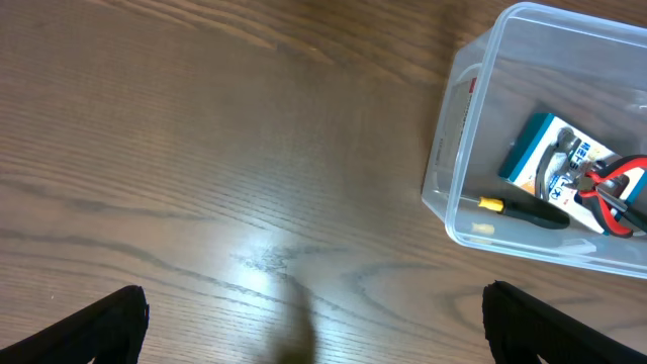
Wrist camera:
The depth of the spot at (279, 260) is 35.4 cm.
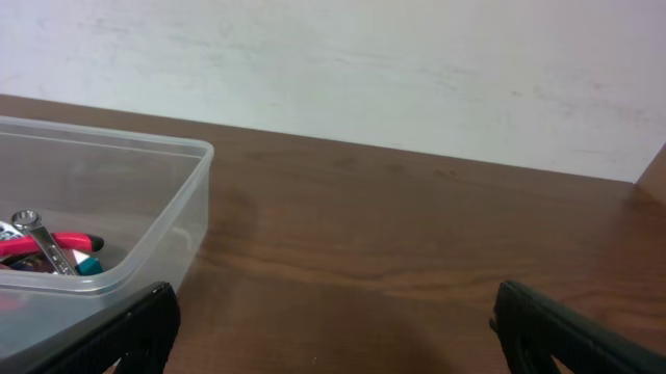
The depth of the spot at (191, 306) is 28.2 cm.
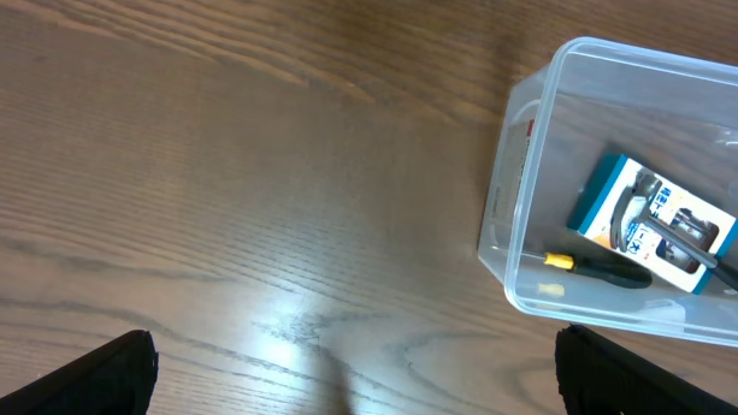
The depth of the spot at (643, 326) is 27.1 cm.
